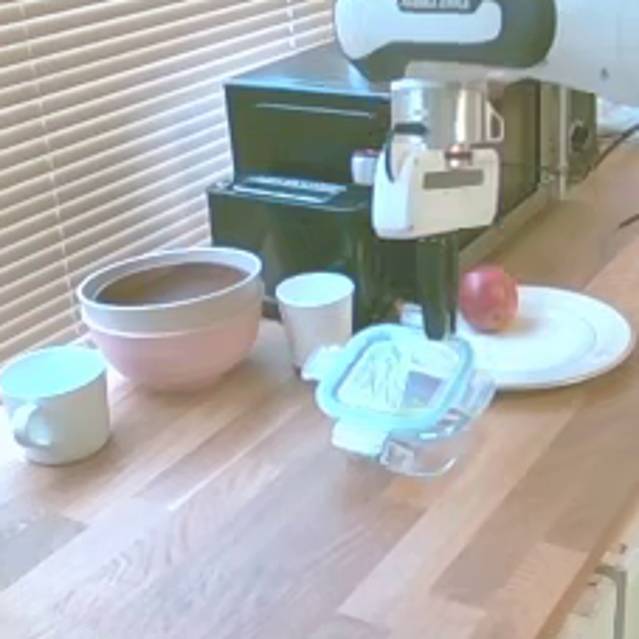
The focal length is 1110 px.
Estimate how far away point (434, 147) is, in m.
0.963
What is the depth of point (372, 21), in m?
0.828
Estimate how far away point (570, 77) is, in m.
0.716
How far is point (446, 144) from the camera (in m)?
0.970
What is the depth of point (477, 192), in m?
1.038
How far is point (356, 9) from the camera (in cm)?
84.0
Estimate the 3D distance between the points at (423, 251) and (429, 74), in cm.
19.0
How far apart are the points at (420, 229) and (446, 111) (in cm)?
10.6
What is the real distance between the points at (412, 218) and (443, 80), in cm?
11.7
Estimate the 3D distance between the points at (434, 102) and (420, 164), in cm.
6.1
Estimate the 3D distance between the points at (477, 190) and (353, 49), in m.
0.229
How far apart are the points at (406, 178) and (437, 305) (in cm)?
14.6
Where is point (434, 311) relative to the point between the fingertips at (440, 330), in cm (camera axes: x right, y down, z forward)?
-0.6, -1.8, -1.2
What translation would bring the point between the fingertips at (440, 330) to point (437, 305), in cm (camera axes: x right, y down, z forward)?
-0.4, -2.3, -1.6
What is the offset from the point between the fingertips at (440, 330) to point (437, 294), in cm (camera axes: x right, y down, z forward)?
-0.4, -3.3, -2.0
